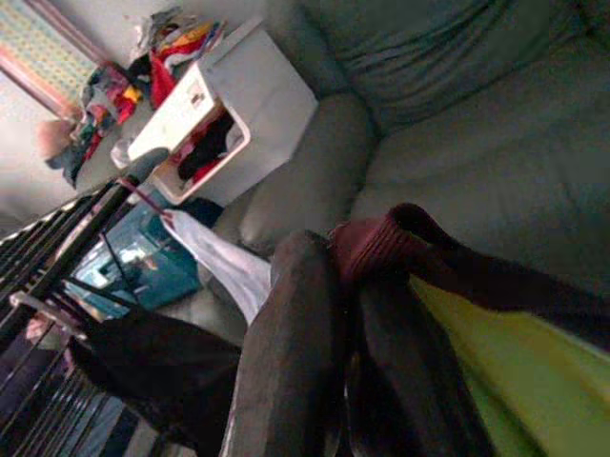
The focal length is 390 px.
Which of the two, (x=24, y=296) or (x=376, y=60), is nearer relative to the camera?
(x=24, y=296)

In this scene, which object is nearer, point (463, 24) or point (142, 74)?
point (463, 24)

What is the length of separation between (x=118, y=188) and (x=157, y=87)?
0.869 m

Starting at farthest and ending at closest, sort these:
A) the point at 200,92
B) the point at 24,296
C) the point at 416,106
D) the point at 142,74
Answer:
the point at 142,74 > the point at 416,106 > the point at 200,92 > the point at 24,296

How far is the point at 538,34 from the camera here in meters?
0.822

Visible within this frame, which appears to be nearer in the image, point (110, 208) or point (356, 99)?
point (110, 208)

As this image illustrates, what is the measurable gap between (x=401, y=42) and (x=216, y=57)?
43.4cm

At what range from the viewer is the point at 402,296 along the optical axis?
66mm

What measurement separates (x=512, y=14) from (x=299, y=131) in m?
0.535

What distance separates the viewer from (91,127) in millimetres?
1579

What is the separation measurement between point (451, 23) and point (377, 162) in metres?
0.346

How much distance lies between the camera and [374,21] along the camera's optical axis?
3.016 feet

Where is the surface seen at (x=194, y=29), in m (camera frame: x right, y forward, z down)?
(-0.365, 1.217, -0.630)

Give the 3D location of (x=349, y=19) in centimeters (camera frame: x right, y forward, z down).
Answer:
(9.9, 94.6, -51.5)

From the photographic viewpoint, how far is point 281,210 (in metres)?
0.803

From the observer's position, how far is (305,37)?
3.450 ft

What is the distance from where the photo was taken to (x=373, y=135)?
1019 mm

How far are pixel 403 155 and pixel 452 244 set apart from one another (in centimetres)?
84.1

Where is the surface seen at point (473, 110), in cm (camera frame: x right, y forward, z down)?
(35.6, 83.2, -25.3)

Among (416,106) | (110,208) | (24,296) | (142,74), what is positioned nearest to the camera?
(24,296)

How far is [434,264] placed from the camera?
0.069 meters

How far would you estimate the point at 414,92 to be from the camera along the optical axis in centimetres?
93.7

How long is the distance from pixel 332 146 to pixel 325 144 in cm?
1.7
